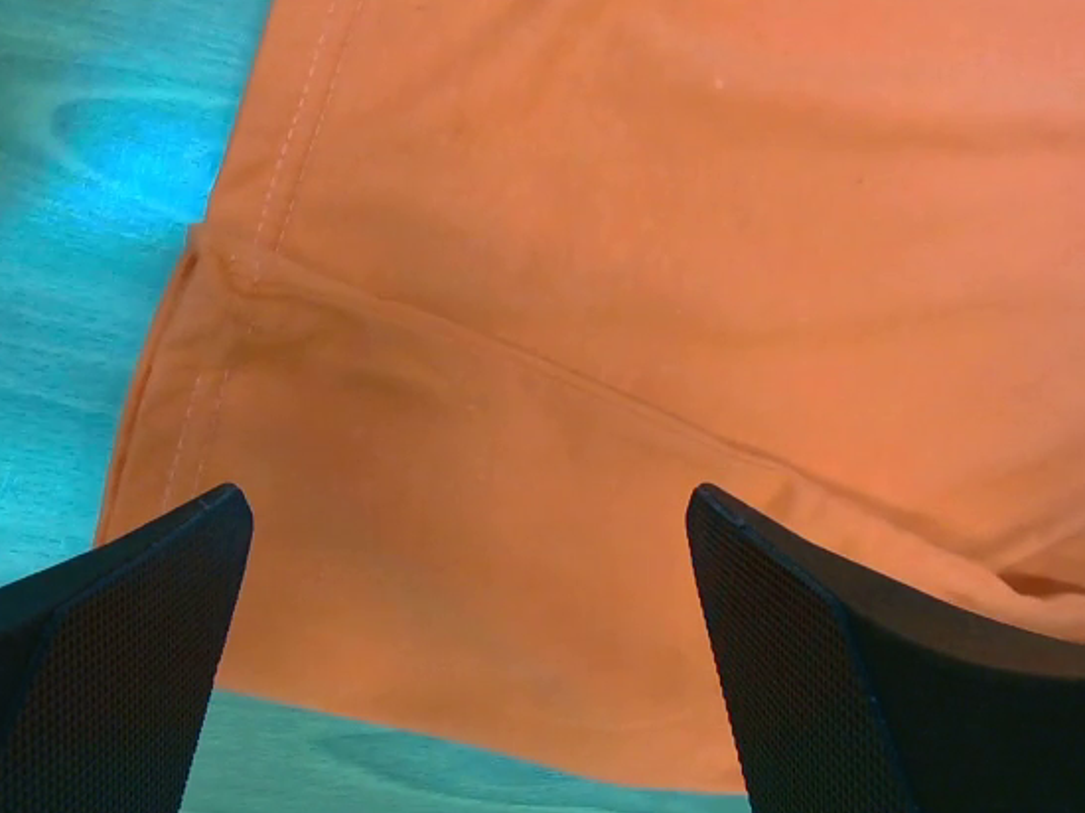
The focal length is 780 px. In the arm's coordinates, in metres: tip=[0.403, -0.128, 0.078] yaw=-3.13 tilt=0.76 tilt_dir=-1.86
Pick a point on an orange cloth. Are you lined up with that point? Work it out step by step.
Orange cloth: at (602, 218)
Where the gripper would land if it went straight down: (410, 442)
Gap right in the picture: about 0.053 m
Gap up in the picture: about 0.059 m
Picture right, in the arm's axes = (cos(yaw), sin(yaw)) = (cos(-3.13), sin(-3.13)) = (-1.000, -0.012)
Picture up, in the arm's axes = (-sin(yaw), cos(yaw)) = (0.012, -1.000)
Move = gap right * picture right + gap up * picture up = 0.053 * (-1.000, -0.012) + 0.059 * (0.012, -1.000) = (-0.052, -0.060) m
Goal = tip + move = (0.403, -0.128) + (-0.052, -0.060) = (0.351, -0.188) m
Length of the move = sqrt((-0.052)^2 + (-0.060)^2) = 0.079 m
Lined up (within 0.02 m)? 0.079 >= 0.02, so no
